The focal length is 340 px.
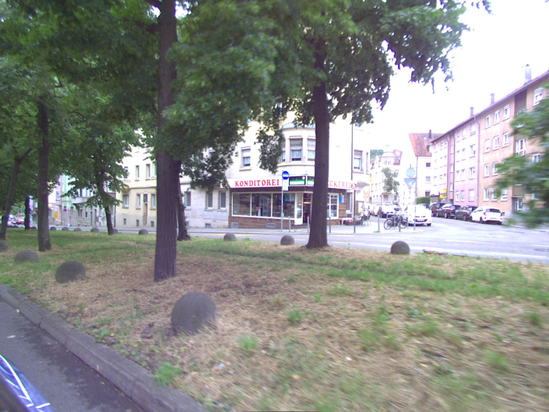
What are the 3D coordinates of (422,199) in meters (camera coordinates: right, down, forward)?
(27.62, -1.24, 62.76)

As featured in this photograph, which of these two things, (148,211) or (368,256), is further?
(148,211)

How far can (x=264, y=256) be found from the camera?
876cm

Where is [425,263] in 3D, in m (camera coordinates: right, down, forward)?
(3.06, 1.14, 6.81)

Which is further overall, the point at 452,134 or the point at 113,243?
the point at 452,134

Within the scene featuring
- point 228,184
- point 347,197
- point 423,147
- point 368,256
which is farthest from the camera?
point 423,147

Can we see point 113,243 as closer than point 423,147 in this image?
Yes

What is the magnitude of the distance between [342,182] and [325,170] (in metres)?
15.7

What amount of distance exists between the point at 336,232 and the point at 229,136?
16.4 meters

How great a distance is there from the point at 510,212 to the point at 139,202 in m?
40.5

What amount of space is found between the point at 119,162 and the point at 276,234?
31.9 ft

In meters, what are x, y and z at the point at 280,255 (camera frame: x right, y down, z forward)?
(0.16, 1.22, 8.64)

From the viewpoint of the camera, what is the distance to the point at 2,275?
7.36 m

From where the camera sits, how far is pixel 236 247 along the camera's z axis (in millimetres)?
10523

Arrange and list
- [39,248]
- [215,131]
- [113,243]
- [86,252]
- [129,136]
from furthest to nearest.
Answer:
[129,136], [113,243], [39,248], [86,252], [215,131]

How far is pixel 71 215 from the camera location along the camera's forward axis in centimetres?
6263

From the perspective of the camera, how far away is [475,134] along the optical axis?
41.8m

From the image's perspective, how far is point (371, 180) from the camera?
31.3 metres

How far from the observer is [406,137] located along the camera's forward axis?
240 ft

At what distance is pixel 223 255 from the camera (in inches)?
343

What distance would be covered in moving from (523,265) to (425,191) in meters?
66.5

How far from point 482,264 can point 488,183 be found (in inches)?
1482

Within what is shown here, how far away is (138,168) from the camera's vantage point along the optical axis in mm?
40666
